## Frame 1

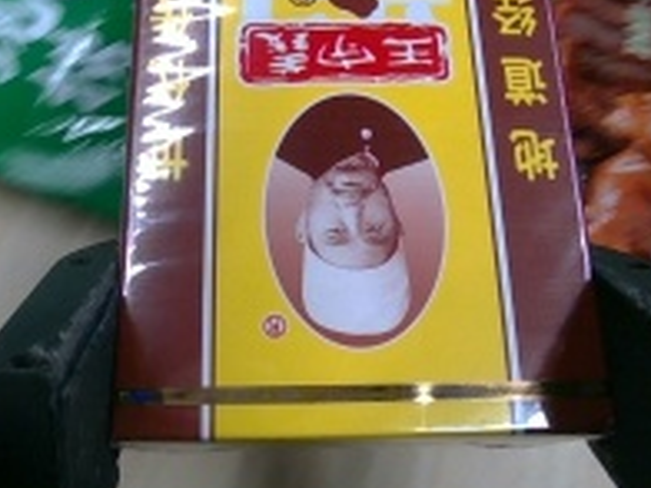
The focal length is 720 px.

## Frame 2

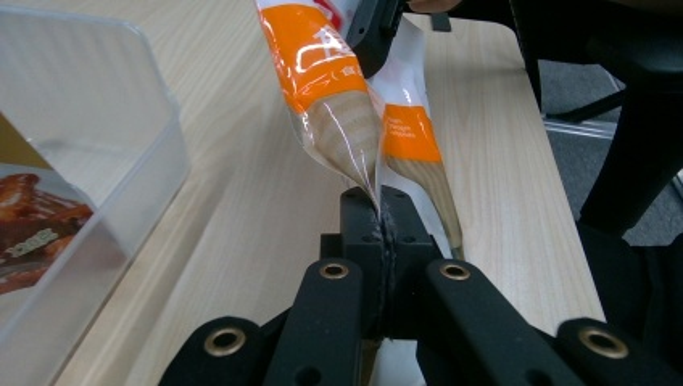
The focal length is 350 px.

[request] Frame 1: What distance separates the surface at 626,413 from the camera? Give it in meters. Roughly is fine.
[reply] 0.08 m
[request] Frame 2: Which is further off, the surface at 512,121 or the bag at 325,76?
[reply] the surface at 512,121
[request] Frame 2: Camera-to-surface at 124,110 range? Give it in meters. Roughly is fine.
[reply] 0.22 m
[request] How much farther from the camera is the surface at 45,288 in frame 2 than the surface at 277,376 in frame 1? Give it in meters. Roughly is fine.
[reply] 0.05 m
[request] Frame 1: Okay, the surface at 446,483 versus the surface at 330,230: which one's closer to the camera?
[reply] the surface at 330,230
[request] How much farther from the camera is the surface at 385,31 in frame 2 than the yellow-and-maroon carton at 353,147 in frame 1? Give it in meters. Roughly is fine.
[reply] 0.07 m
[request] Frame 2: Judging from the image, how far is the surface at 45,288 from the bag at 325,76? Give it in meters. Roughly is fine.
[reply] 0.13 m
